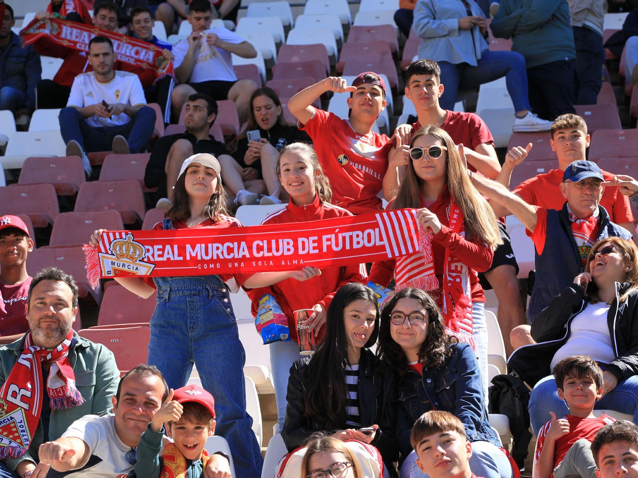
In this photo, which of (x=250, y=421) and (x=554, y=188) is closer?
(x=250, y=421)

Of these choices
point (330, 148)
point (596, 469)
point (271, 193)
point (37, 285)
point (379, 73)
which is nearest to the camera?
point (596, 469)

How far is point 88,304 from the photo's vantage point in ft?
37.3

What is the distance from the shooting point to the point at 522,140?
13.1 metres

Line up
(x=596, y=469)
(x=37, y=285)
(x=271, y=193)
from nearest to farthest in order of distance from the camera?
(x=596, y=469) < (x=37, y=285) < (x=271, y=193)

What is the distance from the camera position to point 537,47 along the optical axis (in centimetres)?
1374

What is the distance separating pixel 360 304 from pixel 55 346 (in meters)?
1.23

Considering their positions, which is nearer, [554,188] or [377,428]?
[377,428]

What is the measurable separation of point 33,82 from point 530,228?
963cm

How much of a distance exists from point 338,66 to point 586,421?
34.1 feet

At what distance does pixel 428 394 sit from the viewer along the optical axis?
701cm

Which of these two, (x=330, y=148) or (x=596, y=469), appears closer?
(x=596, y=469)

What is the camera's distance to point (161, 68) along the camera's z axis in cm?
1609

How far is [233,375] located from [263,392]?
4.97ft

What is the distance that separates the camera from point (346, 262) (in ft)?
27.2

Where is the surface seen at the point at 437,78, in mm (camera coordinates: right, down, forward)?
(622, -845, 9876)

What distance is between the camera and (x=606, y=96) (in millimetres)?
15463

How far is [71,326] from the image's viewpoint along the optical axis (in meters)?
7.66

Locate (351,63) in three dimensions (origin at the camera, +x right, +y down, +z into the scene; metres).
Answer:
(0.29, -1.54, 16.48)

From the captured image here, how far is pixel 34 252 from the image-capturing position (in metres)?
11.6

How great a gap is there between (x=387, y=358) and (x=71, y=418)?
4.12ft

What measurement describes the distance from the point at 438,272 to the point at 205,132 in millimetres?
5096

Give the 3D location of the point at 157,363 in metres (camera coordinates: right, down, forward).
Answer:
(-0.66, 0.51, 7.67)
